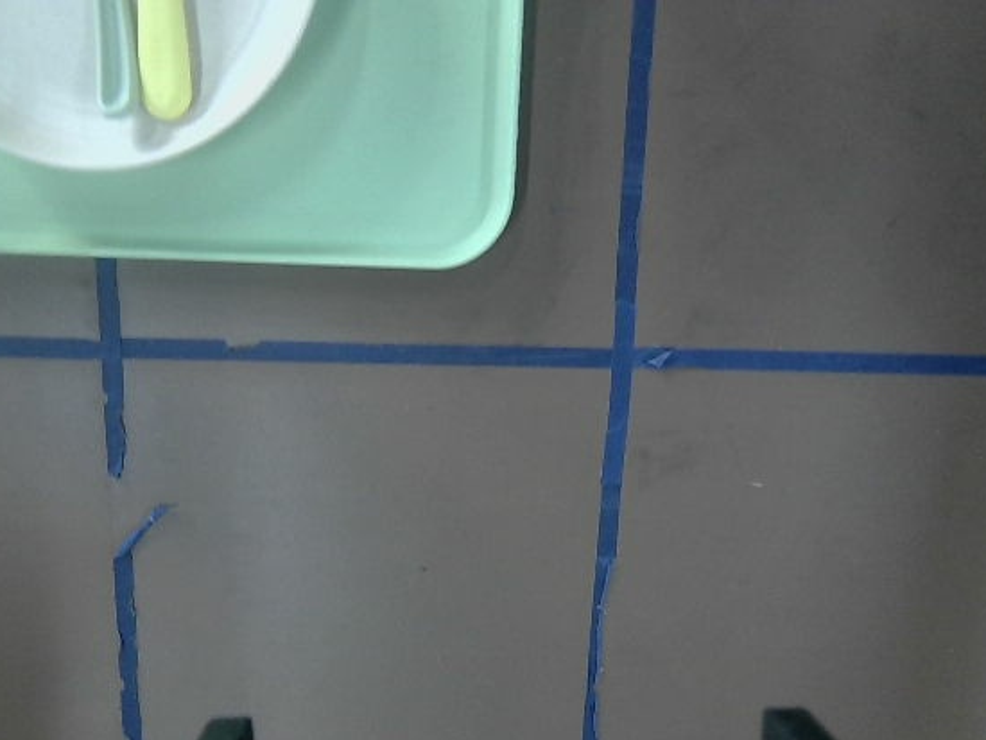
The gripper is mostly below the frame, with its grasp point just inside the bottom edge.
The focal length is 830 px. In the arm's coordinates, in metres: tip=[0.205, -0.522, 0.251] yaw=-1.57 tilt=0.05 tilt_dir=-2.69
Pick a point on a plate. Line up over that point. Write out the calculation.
Plate: pixel (4, 67)
Spot straight below the gripper: (458, 473)
Error right in the image ≈ -0.196 m
Error up in the image ≈ 0.191 m
Image right, in the arm's axes = (cos(yaw), sin(yaw)) = (cos(-1.57), sin(-1.57)) = (0.001, -1.000)
Image up, in the arm's axes = (-sin(yaw), cos(yaw)) = (1.000, 0.001)
Move = error right × image right + error up × image up = -0.196 × (0.001, -1.000) + 0.191 × (1.000, 0.001) = (0.191, 0.196) m
Target = tip + move = (0.205, -0.522) + (0.191, 0.196) = (0.396, -0.326) m
Distance to move = √(0.191² + 0.196²) = 0.274 m
Lined up to begin with (within 0.02 m)? 0.274 ≥ 0.02, so no
